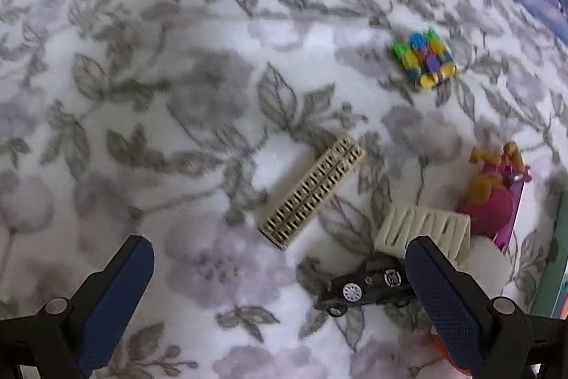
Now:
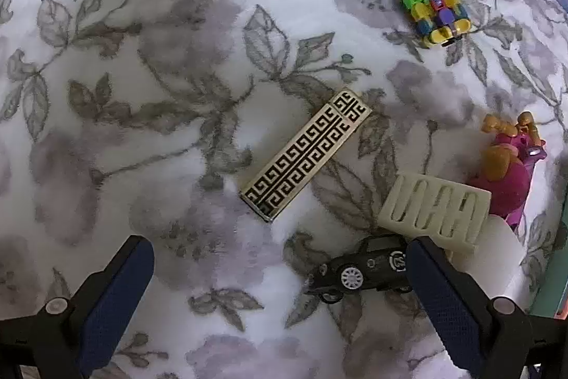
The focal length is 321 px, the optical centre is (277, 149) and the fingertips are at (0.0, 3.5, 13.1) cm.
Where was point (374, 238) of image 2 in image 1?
[372, 260]
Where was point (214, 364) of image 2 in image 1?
[237, 371]
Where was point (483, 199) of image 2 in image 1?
[463, 223]
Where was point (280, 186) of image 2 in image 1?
[292, 219]
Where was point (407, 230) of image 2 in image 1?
[399, 252]
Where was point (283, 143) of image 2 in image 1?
[293, 183]
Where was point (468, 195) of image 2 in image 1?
[449, 220]
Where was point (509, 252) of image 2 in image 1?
[498, 270]
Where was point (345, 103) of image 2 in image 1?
[344, 147]
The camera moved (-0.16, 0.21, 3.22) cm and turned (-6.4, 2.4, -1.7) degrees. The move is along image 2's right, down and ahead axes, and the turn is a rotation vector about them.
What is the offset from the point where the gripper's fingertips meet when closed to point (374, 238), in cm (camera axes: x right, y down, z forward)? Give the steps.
Same point in image 1: (372, 260)
Lens distortion: too large to triangulate
Depth ≈ 13.9 cm
Right of the camera ≈ 4.5 cm
Down from the camera ≈ 4.1 cm
Offset = (right, down, depth) - fingertips = (4.5, 4.1, 13.9) - (0.0, 3.5, 13.1) = (4.5, 0.6, 0.8) cm
Between the fingers? maybe
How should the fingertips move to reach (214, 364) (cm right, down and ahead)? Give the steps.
Same point in image 1: (237, 371)
Lens distortion: too large to triangulate
Depth ≈ 13.4 cm
Right of the camera ≈ -3.2 cm
Down from the camera ≈ 10.9 cm
Offset = (right, down, depth) - fingertips = (-3.2, 10.9, 13.4) - (0.0, 3.5, 13.1) = (-3.2, 7.4, 0.3) cm
Between the fingers? no
